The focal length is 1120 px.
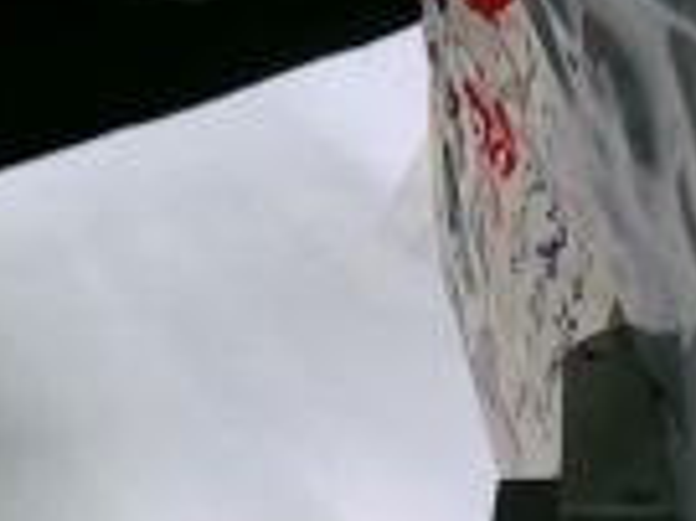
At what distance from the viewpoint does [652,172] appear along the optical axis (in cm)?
9.2

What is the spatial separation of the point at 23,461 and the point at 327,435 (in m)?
0.11

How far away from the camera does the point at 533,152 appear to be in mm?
134

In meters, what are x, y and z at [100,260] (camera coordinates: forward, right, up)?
(0.529, -0.104, -0.001)

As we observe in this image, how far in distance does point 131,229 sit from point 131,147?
7.6 centimetres

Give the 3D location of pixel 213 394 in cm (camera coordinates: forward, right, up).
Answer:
(44.7, -4.8, -5.1)

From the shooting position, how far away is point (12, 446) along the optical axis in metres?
0.45

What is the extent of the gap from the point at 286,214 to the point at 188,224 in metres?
0.04

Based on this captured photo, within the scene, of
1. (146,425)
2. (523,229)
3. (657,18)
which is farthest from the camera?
(146,425)

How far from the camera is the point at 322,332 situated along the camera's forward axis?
46.4 centimetres

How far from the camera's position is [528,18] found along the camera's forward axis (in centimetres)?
11.9

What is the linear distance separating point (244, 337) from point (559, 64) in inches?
14.55

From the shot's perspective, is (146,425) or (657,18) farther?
(146,425)

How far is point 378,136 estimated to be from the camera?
0.58 meters

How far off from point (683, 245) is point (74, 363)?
1.351 feet

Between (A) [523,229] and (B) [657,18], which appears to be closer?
(B) [657,18]

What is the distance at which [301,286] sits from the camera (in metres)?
0.49

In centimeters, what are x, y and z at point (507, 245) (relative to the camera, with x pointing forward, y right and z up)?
(16.5, 2.4, 0.2)

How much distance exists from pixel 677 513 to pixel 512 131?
0.08m

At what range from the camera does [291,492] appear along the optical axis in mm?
399

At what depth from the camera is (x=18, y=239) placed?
0.55m

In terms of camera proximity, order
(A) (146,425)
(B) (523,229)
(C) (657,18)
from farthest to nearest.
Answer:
(A) (146,425) > (B) (523,229) > (C) (657,18)
